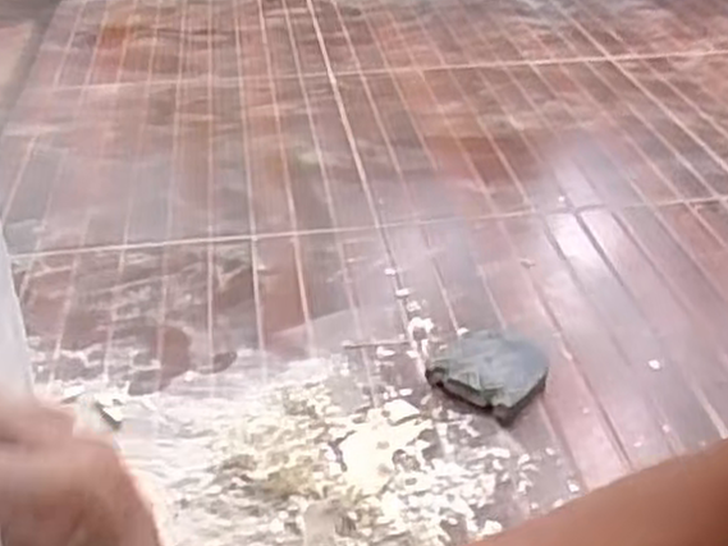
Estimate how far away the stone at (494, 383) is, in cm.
70.2
